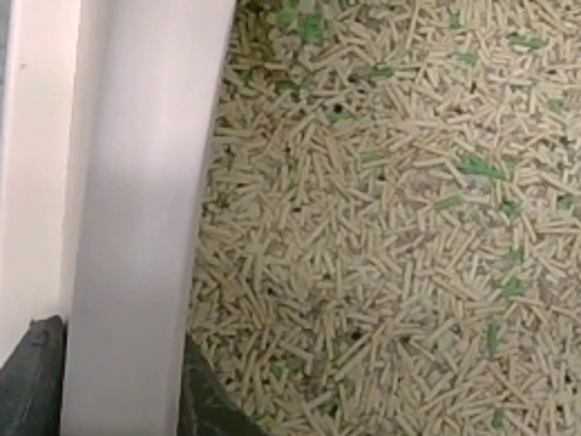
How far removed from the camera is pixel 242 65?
256 mm

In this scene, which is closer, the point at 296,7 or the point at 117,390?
the point at 117,390

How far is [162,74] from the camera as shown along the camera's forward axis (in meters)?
0.09

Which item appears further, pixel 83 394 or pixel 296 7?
pixel 296 7

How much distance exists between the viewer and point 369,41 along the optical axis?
26.5cm

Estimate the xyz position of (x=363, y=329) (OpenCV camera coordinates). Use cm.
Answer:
(2.0, 3.2, 25.2)

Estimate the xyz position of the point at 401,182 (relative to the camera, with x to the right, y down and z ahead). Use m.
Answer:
(0.031, -0.010, 0.261)

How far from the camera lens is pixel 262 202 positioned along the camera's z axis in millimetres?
252

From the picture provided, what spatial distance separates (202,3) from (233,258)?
162 mm

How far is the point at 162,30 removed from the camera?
3.50 inches

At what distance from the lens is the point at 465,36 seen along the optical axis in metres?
0.27

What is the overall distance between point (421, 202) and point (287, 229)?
0.04 meters

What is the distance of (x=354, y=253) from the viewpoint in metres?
0.26

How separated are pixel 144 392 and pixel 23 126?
0.10 m

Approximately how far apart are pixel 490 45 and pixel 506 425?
0.365ft

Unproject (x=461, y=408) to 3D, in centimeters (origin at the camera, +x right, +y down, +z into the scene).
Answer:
(4.8, 5.4, 25.7)

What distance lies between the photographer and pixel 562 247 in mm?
270

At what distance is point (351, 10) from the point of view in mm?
265

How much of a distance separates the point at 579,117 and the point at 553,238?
0.124ft
